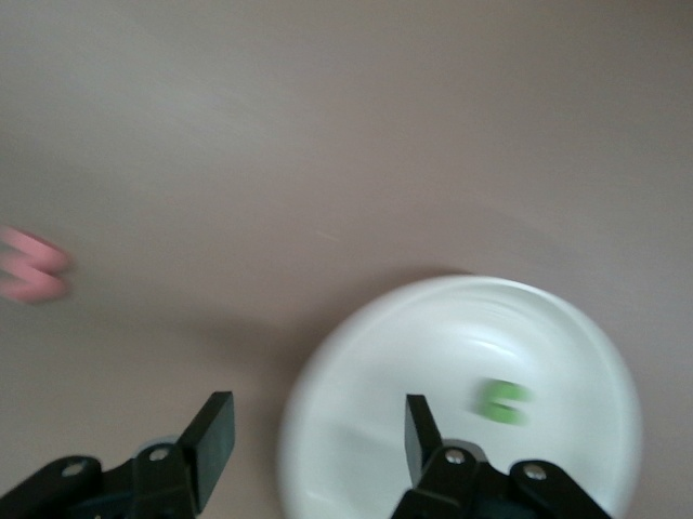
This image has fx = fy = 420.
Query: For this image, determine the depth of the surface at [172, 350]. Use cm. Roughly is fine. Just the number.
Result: 23
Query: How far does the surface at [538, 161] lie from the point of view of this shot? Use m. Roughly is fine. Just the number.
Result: 0.25
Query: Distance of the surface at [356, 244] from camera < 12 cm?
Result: no
